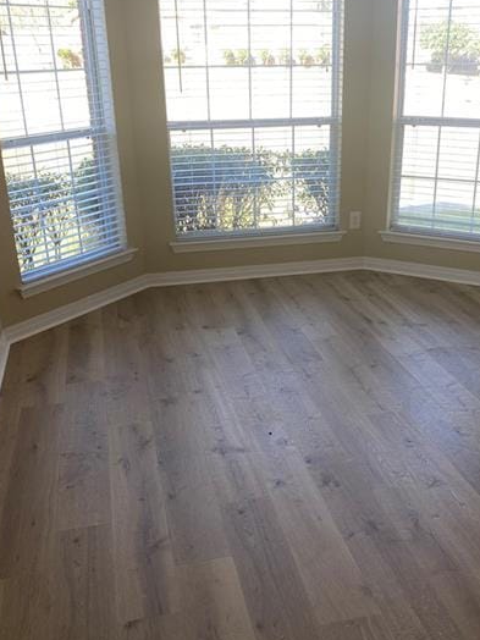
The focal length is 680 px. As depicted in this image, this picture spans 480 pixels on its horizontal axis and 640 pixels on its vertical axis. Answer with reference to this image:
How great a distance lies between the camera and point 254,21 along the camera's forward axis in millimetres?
4320

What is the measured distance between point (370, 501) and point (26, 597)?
1.21 metres

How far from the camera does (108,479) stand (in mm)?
2665

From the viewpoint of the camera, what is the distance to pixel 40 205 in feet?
13.1

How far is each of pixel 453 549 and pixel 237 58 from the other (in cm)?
334

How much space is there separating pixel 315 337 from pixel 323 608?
2.06 metres

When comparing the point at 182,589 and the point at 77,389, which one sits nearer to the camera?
the point at 182,589

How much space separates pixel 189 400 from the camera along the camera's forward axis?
3.24 metres

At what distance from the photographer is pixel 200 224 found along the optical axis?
4.76 meters

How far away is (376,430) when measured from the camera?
2.92 metres

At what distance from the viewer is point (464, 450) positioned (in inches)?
108

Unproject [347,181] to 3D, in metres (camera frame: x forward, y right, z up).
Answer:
(4.81, 0.76, 0.97)

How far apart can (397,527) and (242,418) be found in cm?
96

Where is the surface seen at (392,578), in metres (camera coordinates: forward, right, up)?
(2.08, 0.48, -0.81)

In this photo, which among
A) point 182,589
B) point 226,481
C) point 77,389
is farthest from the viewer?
point 77,389

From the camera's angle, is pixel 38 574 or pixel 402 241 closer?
pixel 38 574

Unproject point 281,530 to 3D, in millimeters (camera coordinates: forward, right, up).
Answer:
(2328, 144, -731)

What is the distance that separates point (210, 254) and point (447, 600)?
10.6 ft

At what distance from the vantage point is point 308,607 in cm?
199

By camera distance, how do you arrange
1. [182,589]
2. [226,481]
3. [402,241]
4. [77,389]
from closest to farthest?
1. [182,589]
2. [226,481]
3. [77,389]
4. [402,241]

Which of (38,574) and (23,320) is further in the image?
(23,320)

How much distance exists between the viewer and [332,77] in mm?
4569

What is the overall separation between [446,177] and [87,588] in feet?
11.6
